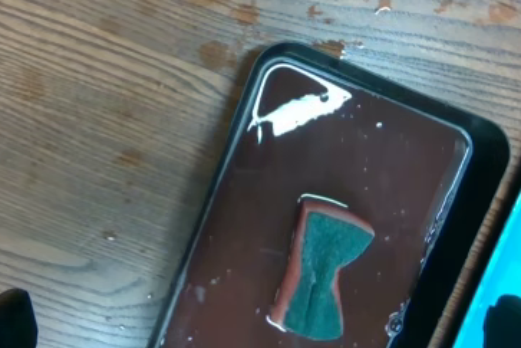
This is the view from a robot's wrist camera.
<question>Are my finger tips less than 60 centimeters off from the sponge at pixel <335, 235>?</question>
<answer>Yes</answer>
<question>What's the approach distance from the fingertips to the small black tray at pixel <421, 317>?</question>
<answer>7.4 inches</answer>
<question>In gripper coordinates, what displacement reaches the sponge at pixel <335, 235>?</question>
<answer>2.0 inches right, 4.9 inches down, 7.7 inches forward</answer>
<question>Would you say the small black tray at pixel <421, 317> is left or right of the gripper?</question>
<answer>Right</answer>
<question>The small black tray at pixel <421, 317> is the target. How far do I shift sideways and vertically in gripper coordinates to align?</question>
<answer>4.8 inches right, 7.7 inches down</answer>
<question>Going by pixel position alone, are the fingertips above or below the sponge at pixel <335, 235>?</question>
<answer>Below</answer>
